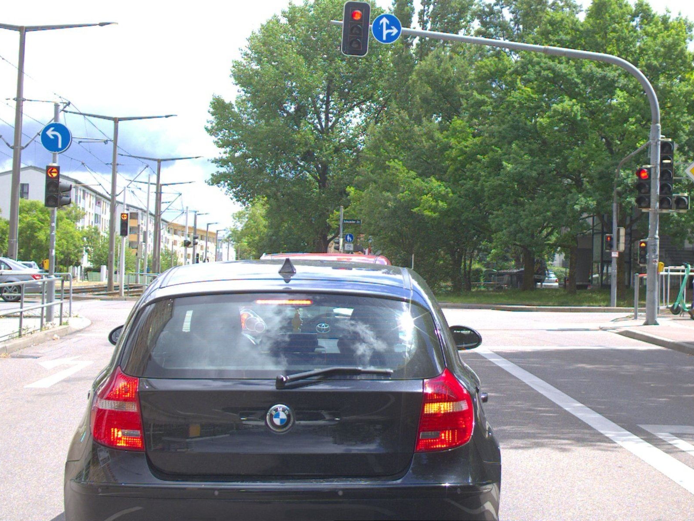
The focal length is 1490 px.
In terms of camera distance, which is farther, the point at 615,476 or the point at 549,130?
the point at 549,130

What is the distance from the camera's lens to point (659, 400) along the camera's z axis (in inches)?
598

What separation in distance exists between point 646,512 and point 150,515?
4.12 metres

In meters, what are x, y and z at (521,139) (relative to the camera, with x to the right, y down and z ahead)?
(7.02, -4.83, 59.76)

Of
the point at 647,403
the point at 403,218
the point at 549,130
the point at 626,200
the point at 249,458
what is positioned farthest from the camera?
the point at 403,218

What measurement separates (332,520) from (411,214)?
6515 centimetres

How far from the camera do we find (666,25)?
62.3 m

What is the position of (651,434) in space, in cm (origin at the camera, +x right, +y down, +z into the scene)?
(254, 144, 1237)

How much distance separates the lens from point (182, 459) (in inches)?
209

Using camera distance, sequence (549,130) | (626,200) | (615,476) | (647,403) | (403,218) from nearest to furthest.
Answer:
(615,476)
(647,403)
(626,200)
(549,130)
(403,218)

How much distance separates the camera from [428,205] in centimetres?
6970

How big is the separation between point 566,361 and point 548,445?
9165 mm

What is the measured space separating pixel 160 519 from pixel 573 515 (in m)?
3.77

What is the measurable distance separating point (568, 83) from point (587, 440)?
47.4m

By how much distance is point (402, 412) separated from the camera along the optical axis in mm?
5392

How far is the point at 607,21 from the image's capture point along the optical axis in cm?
5884

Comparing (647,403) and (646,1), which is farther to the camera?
(646,1)

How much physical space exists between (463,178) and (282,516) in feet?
211

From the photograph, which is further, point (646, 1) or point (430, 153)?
point (430, 153)

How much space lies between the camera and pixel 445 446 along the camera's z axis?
5.42 meters

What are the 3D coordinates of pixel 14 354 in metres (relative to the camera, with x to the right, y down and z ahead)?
(-4.53, 1.27, 20.31)

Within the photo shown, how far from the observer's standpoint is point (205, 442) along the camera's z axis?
5327 millimetres

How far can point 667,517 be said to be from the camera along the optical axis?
8472mm
